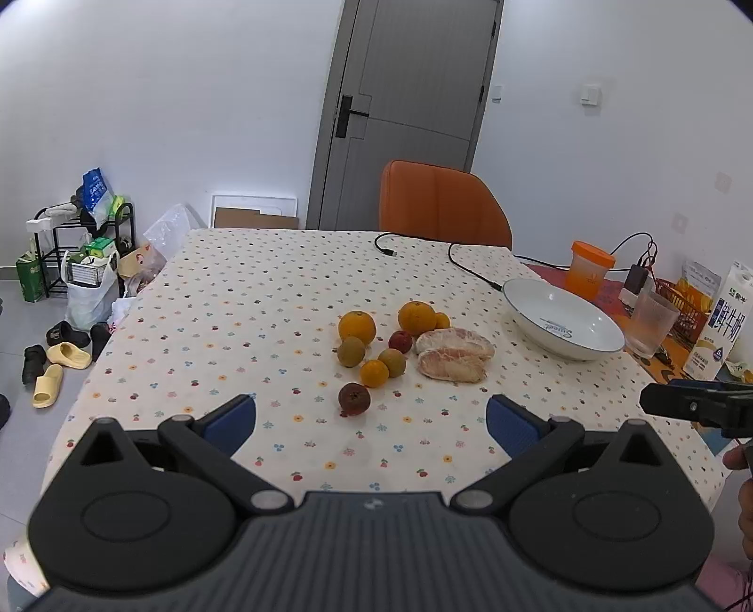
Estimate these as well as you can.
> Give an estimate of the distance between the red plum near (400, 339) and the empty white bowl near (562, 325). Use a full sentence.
From the red plum to the empty white bowl it is 0.305 meters.
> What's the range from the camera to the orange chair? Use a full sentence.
Relative to the camera, the orange chair sits at a depth of 0.936 meters.
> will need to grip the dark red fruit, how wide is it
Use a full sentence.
Width-wise, the dark red fruit comes in at 0.026 meters.
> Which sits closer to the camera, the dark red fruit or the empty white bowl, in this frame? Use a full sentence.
Of the dark red fruit and the empty white bowl, the camera is closer to the dark red fruit.
